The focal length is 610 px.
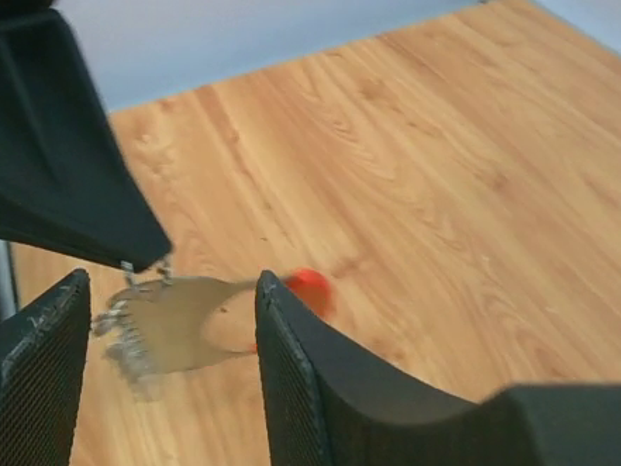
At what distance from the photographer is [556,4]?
2.753 feet

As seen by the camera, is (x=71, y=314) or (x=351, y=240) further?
(x=351, y=240)

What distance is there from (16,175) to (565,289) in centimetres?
48.1

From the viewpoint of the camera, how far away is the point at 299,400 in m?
0.076

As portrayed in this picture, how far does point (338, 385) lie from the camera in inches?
3.19

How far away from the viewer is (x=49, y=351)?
96 mm

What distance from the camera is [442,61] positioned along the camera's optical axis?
29.82 inches

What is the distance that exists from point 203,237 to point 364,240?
5.82 inches

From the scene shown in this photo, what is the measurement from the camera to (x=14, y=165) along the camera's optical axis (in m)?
0.151

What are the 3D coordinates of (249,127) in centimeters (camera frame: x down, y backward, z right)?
(-11.9, -67.6, -6.9)

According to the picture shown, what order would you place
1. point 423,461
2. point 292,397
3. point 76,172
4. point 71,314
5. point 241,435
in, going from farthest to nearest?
point 241,435
point 76,172
point 71,314
point 292,397
point 423,461

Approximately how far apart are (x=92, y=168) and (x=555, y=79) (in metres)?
0.671

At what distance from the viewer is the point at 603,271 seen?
0.552 meters

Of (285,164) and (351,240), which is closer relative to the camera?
(351,240)

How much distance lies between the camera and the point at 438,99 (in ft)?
2.319

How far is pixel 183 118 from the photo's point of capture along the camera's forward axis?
68.7cm

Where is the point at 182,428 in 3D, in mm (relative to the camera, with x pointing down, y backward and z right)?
(145, -444, -95)

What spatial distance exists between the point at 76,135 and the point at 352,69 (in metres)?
0.613

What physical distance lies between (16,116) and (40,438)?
0.100 metres

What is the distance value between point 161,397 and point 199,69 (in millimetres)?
473

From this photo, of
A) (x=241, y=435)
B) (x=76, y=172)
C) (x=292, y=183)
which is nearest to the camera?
(x=76, y=172)

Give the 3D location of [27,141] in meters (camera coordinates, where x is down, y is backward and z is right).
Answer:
(-0.025, -0.156, -0.078)

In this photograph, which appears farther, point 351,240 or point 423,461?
point 351,240
